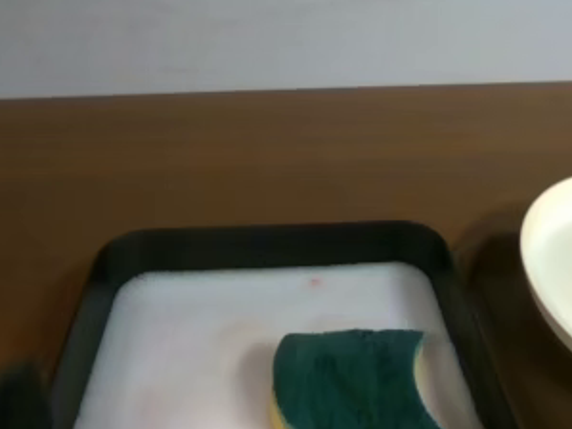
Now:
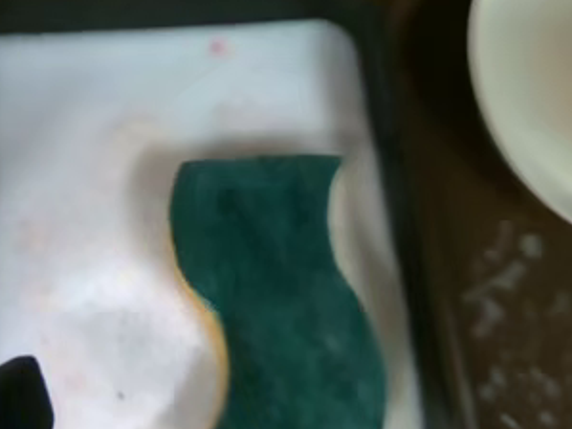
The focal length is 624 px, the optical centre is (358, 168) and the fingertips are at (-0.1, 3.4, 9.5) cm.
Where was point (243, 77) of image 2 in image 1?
[336, 301]
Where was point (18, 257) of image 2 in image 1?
[135, 419]
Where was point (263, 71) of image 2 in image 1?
[352, 297]
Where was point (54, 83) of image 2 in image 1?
[186, 304]
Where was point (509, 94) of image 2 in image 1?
[569, 307]
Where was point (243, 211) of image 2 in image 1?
[337, 370]
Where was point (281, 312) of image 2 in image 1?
out of view
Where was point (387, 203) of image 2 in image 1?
[468, 386]
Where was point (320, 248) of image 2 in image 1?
[408, 397]
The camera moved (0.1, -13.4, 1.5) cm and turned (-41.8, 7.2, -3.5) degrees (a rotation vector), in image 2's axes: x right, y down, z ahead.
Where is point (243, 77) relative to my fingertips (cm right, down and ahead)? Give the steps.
In image 1: (336, 301)
Lens distortion: small
Without the rotation = (336, 301) rotated by (41.8, -7.2, 3.5) degrees = (251, -196)
Parallax in y = -196 - 77 = -273 px
Pixels from centre = -196 - 168 = -364 px
Depth = (focal length · move down - pixels from centre · move ahead) / parallax = (624 · (-13.4) - (-364) · 1.5) / (-273) = (-8361.6 - (-546)) / (-273) = -7815.6 / (-273) = 28.6 cm
Right of the camera = (x - centre x) · depth / focal length = (243 - 358) · 28.6 / 624 = -5.3 cm
Down from the camera = (y - centre y) · depth / focal length = (77 - 168) · 28.6 / 624 = -4.2 cm
From the fingertips = (right, down, depth) - fingertips = (-5.3, -4.2, 28.6) - (-0.1, 3.4, 9.5) = (-5.2, -7.6, 19.1) cm
Would the fingertips close on that exact spot? no
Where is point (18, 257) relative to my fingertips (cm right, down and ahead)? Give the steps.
In image 1: (135, 419)
Lens distortion: small
Without the rotation = (135, 419) rotated by (41.8, -7.2, 3.5) degrees = (40, -75)
Parallax in y = -75 - 257 = -332 px
Pixels from centre = -75 - 168 = -243 px
Depth = (focal length · move down - pixels from centre · move ahead) / parallax = (624 · (-13.4) - (-243) · 1.5) / (-332) = (-8361.6 - (-364.5)) / (-332) = -7997.1 / (-332) = 24.1 cm
Right of the camera ≈ -13.3 cm
Down from the camera ≈ 3.5 cm
From the fingertips = (right, down, depth) - fingertips = (-13.3, 3.5, 24.1) - (-0.1, 3.4, 9.5) = (-13.2, 0.1, 14.6) cm
Would the fingertips close on that exact spot? no
